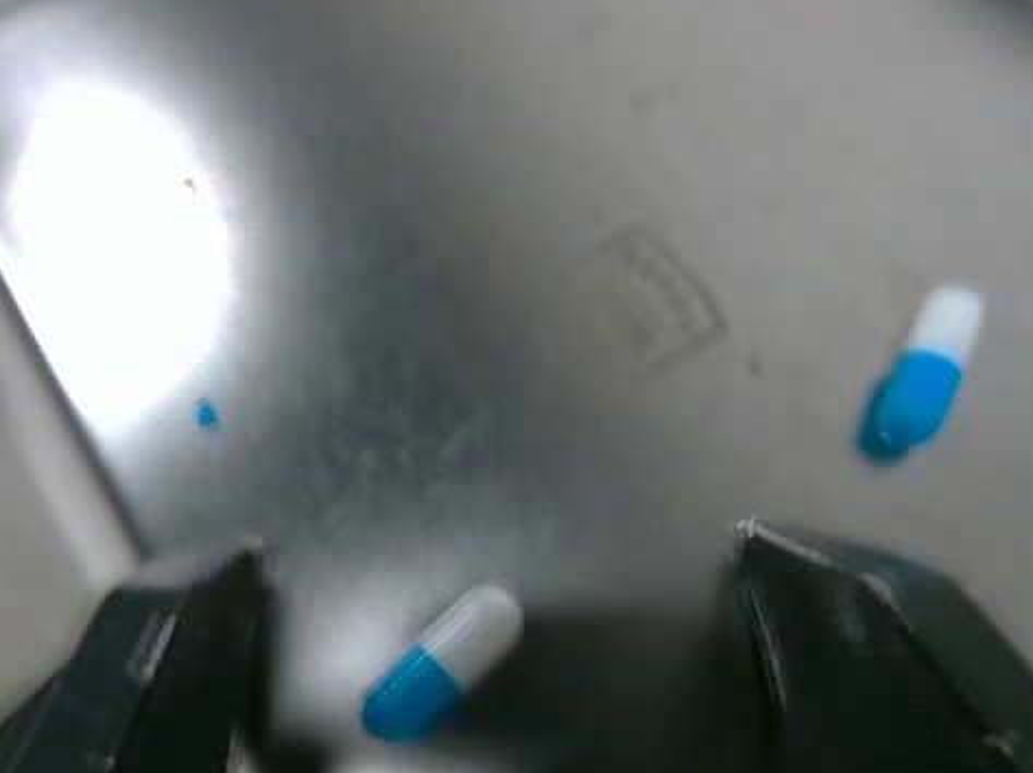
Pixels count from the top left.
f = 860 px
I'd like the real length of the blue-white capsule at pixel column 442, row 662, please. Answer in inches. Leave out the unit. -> 0.9
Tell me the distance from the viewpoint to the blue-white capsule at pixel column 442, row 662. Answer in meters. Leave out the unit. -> 0.100
